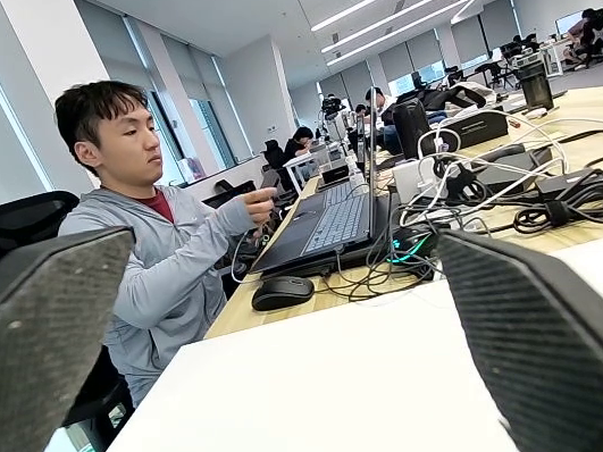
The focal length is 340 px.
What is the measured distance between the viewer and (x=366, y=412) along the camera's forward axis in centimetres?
31.0

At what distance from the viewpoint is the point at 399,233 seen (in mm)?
562

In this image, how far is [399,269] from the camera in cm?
54.0

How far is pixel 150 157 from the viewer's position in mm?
787

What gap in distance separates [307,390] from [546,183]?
0.513 metres

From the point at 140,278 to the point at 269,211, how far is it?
29.7 cm

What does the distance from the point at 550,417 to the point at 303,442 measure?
0.297 meters

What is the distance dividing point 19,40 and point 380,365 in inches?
68.56

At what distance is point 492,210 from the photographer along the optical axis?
0.599 m

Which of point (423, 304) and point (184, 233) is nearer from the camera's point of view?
point (423, 304)

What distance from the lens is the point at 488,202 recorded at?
598mm

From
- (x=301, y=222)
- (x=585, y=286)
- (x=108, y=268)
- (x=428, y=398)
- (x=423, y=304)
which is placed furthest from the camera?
(x=301, y=222)

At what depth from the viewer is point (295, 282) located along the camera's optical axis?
60.6 centimetres

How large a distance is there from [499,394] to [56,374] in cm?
8.9

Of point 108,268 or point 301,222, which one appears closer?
point 108,268

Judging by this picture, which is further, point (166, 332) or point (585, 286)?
point (166, 332)

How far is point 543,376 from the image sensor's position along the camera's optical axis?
59mm

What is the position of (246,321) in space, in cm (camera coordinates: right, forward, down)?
(-9.6, 59.3, 16.8)

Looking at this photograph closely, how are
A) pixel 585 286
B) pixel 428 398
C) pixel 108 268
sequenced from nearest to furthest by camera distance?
1. pixel 585 286
2. pixel 108 268
3. pixel 428 398

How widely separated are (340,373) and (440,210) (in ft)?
1.227

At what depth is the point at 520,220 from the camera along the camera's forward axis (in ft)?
1.741

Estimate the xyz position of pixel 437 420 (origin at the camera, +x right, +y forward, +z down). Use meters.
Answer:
(0.108, 0.275, 0.154)

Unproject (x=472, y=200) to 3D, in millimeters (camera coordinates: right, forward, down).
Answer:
(307, 632, -46)
